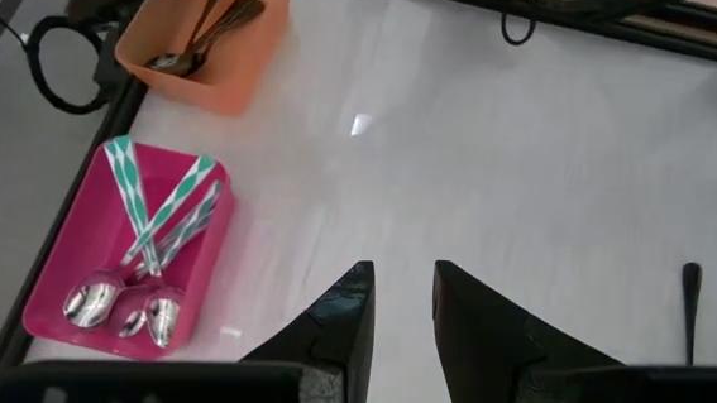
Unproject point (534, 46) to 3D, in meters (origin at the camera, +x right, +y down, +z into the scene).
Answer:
(0.223, -0.197, 0.520)

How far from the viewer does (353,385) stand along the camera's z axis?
6.6 cm

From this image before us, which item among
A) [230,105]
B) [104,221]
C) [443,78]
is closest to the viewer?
[104,221]

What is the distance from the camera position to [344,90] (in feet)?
1.614

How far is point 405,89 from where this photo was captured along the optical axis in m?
0.495

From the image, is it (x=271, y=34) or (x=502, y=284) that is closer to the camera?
(x=502, y=284)

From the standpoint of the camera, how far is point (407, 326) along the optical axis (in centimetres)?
41.1

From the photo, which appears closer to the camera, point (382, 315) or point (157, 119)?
point (382, 315)

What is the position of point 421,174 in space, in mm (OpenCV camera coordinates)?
(71, -30, 462)

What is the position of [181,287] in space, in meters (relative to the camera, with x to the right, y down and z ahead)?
(-0.174, 0.085, 0.402)

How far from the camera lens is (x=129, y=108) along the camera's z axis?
462mm

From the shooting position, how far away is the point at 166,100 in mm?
480

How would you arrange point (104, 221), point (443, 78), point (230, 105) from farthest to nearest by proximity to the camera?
point (443, 78) → point (230, 105) → point (104, 221)

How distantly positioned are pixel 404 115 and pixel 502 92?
12.6cm

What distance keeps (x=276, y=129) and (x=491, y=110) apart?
255mm

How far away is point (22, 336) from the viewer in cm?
38.8

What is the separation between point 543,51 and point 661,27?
161mm

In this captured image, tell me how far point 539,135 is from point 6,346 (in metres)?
0.595

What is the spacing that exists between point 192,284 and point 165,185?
117 mm

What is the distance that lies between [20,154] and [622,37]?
1.642 metres

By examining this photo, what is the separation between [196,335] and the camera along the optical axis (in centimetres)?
40.3

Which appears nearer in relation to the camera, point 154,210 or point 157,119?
point 154,210

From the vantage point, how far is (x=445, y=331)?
0.096m
